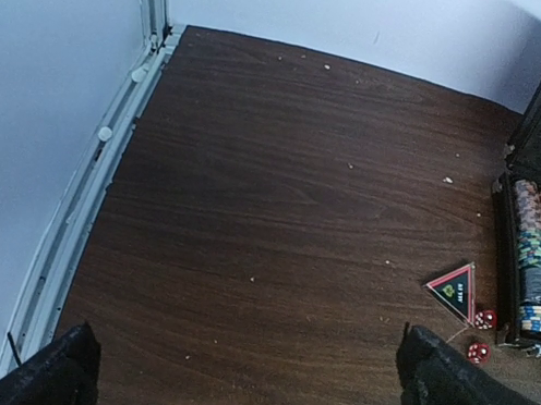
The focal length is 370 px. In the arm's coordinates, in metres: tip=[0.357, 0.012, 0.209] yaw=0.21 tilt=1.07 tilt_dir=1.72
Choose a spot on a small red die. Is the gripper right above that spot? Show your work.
Small red die: at (479, 352)
Where the gripper would land: (219, 379)
Error right in the picture ≈ 0.244 m
Error up in the picture ≈ 0.001 m
Picture right, in the arm's axes = (cos(yaw), sin(yaw)) = (cos(0.21), sin(0.21)) = (0.978, 0.208)
Picture up, in the arm's axes = (-sin(yaw), cos(yaw)) = (-0.208, 0.978)
Move = error right * picture right + error up * picture up = 0.244 * (0.978, 0.208) + 0.001 * (-0.208, 0.978) = (0.238, 0.052) m
Target = tip + move = (0.357, 0.012) + (0.238, 0.052) = (0.595, 0.064) m
Distance to move = sqrt(0.238^2 + 0.052^2) = 0.244 m
Lined up (within 0.02 m)? 0.244 >= 0.02, so no
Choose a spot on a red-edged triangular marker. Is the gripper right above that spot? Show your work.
Red-edged triangular marker: at (455, 287)
Where the gripper would land: (219, 379)
Error right in the picture ≈ 0.228 m
Error up in the picture ≈ 0.071 m
Picture right, in the arm's axes = (cos(yaw), sin(yaw)) = (cos(0.21), sin(0.21)) = (0.978, 0.208)
Picture up, in the arm's axes = (-sin(yaw), cos(yaw)) = (-0.208, 0.978)
Move = error right * picture right + error up * picture up = 0.228 * (0.978, 0.208) + 0.071 * (-0.208, 0.978) = (0.208, 0.117) m
Target = tip + move = (0.357, 0.012) + (0.208, 0.117) = (0.565, 0.129) m
Distance to move = sqrt(0.208^2 + 0.117^2) = 0.239 m
Lined up (within 0.02 m)? 0.239 >= 0.02, so no
